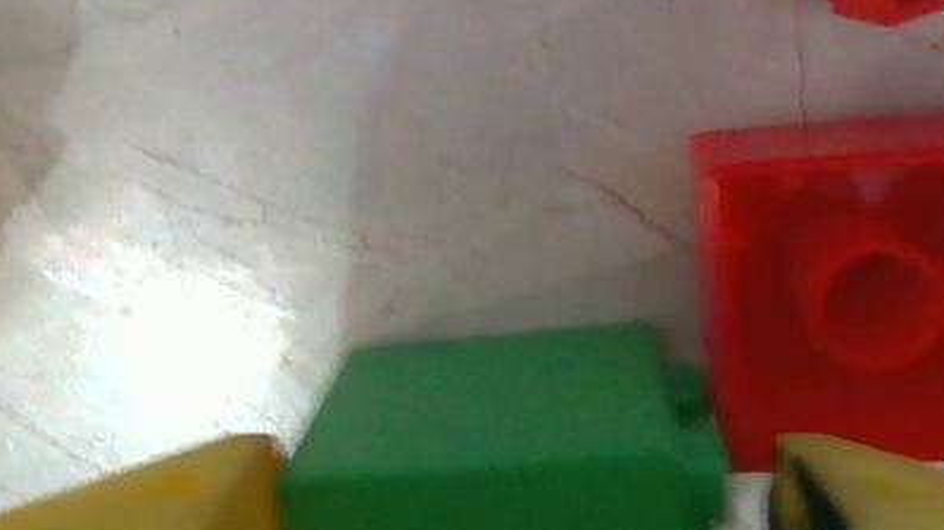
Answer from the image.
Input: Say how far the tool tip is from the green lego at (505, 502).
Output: ~0.7cm
